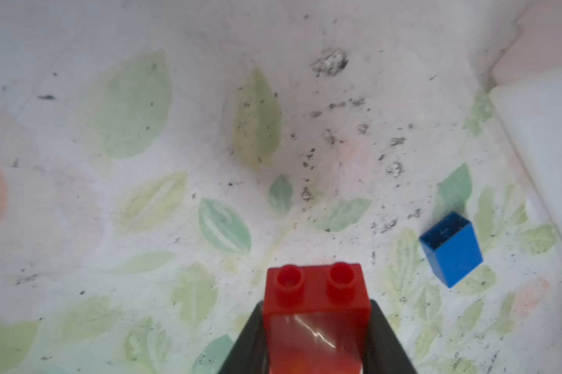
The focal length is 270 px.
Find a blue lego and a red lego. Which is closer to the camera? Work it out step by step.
Blue lego: at (448, 241), depth ≈ 16.6 cm
Red lego: at (317, 304), depth ≈ 7.4 cm
Depths: 7.4 < 16.6
Closer to the camera: red lego
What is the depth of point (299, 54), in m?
0.120
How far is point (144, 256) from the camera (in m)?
0.124
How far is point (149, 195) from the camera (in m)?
0.117
